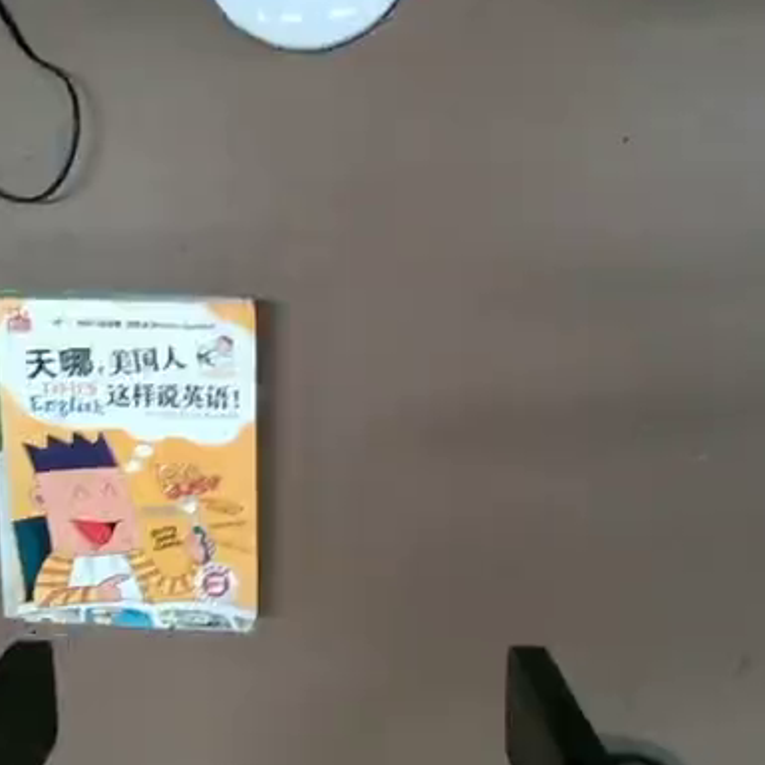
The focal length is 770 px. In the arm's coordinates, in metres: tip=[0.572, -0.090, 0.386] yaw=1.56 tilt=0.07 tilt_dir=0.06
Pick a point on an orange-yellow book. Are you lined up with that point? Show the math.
Orange-yellow book: at (130, 459)
Going straight down, the gripper lands at: (320, 371)
Gap right in the picture ≈ -0.130 m
Gap up in the picture ≈ -0.057 m
Picture right, in the arm's axes = (cos(yaw), sin(yaw)) = (cos(1.56), sin(1.56)) = (0.011, 1.000)
Picture up, in the arm's axes = (-sin(yaw), cos(yaw)) = (-1.000, 0.011)
Move = gap right × picture right + gap up × picture up = -0.130 × (0.011, 1.000) + (-0.057) × (-1.000, 0.011) = (0.056, -0.131) m
Goal = tip + move = (0.572, -0.090) + (0.056, -0.131) = (0.628, -0.221) m
Distance to move = √(0.056² + (-0.131)²) = 0.142 m
Lined up (within 0.02 m)? 0.142 ≥ 0.02, so no
